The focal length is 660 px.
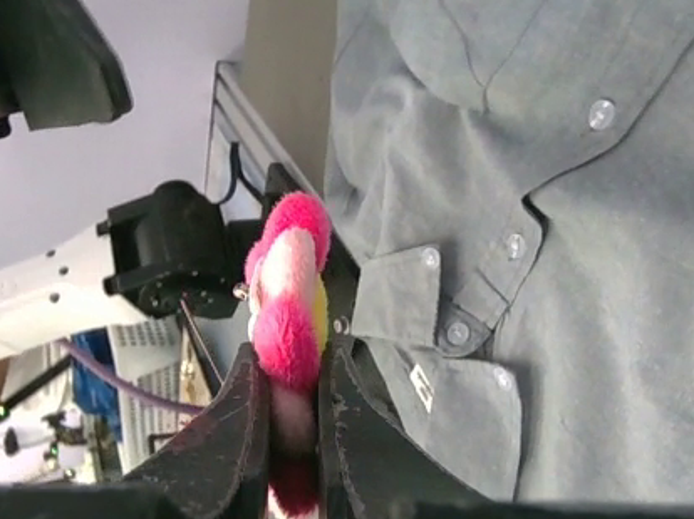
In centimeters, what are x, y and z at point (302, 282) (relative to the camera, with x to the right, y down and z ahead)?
(-0.8, 0.4, 12.2)

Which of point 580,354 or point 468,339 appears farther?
point 468,339

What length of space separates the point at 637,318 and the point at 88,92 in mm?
193

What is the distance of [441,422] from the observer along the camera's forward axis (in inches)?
13.19

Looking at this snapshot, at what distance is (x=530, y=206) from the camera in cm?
28.7

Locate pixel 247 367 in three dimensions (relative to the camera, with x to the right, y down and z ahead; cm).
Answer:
(-1.9, 2.0, 12.2)

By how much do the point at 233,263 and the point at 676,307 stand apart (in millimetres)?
314

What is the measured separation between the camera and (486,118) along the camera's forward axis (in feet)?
1.033

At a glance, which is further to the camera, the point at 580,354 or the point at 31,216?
the point at 31,216

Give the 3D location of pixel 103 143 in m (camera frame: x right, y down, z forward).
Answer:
(-0.270, -0.129, 0.716)

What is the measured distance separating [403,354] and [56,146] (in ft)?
1.595

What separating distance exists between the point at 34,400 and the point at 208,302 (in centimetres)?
126.5

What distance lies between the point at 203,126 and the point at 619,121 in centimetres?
58.3

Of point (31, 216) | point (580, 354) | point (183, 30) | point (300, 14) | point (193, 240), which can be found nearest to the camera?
point (580, 354)

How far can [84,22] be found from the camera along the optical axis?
148 millimetres

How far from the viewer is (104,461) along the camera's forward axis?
112.88 inches

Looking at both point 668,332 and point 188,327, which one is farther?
point 188,327

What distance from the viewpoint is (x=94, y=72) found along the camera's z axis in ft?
0.471

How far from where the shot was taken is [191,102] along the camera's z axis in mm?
733

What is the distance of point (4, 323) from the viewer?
1.437 feet

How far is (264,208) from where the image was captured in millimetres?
576

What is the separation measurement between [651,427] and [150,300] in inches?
12.53

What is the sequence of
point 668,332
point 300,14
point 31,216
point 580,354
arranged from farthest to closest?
point 31,216 > point 300,14 > point 580,354 > point 668,332
